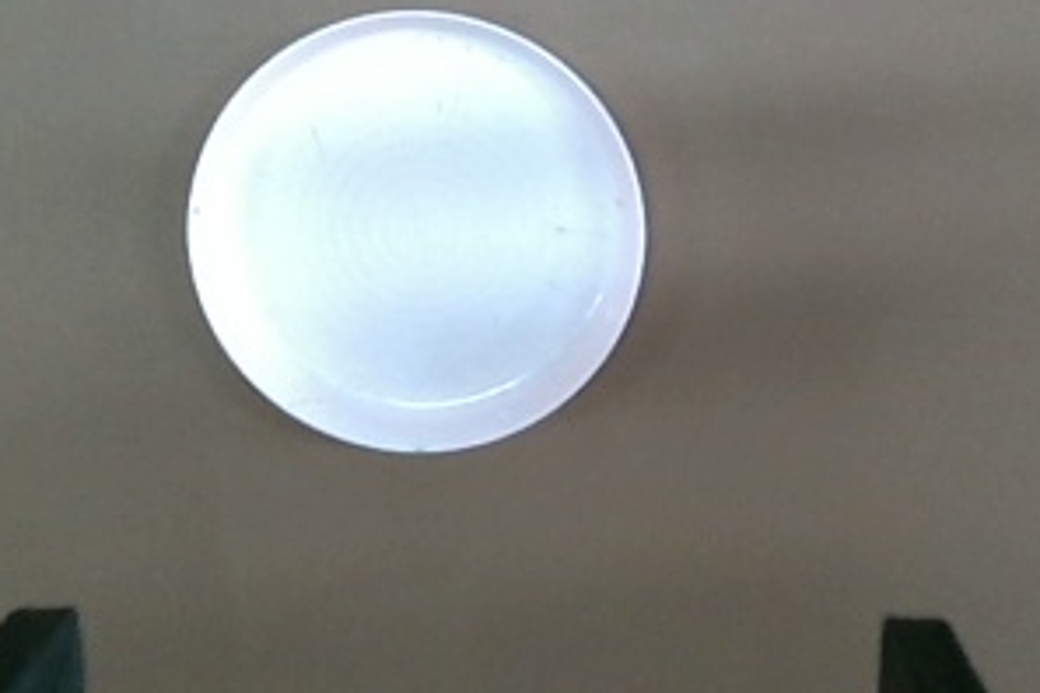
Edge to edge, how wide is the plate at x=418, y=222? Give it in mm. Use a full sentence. The real-world width of the plate at x=418, y=222 is close to 185 millimetres.
